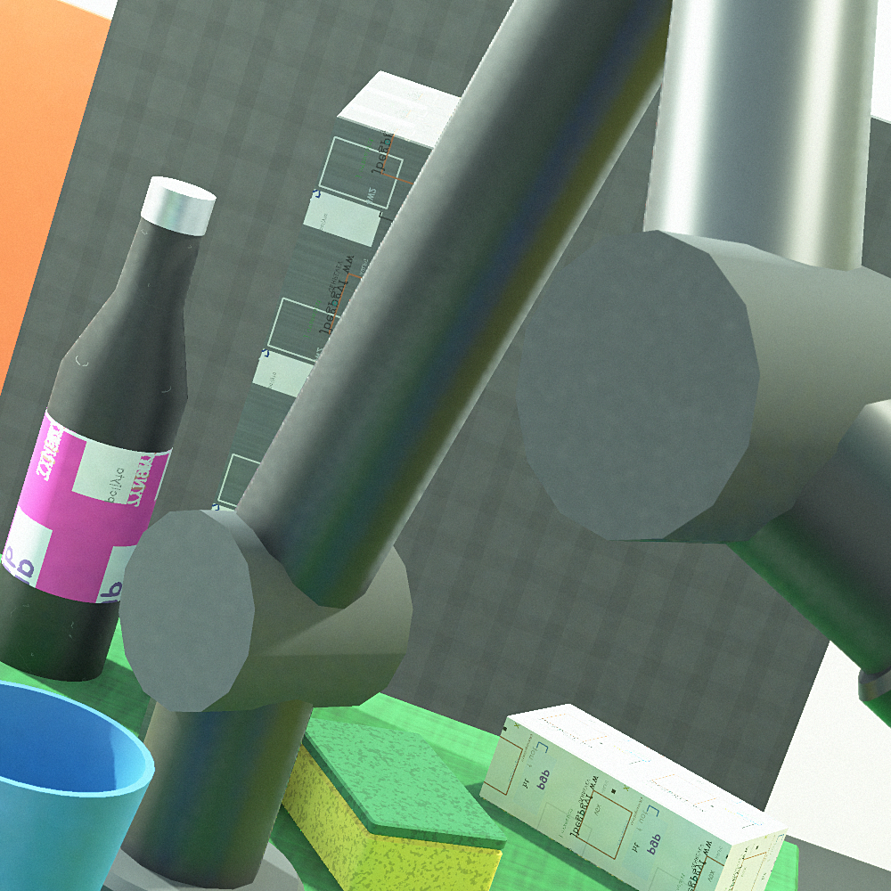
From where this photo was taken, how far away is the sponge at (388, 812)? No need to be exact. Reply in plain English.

The sponge at (388, 812) lies at roughly 111 centimeters from the camera.

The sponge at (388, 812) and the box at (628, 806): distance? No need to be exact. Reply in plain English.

The sponge at (388, 812) and the box at (628, 806) are 15 centimeters apart.

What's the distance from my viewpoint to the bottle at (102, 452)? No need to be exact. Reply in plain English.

The bottle at (102, 452) appears at a camera distance of 120 centimeters.

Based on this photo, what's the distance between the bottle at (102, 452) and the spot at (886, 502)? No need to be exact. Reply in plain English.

The direct distance between the bottle at (102, 452) and the spot at (886, 502) works out to 63 centimeters.

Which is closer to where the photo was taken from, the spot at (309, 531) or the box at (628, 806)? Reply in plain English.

Of the box at (628, 806) and the spot at (309, 531), the one nearer the lens is the spot at (309, 531).

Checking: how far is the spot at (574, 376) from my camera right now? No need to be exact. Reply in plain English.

In camera coordinates, the spot at (574, 376) has a depth of 64 centimeters.

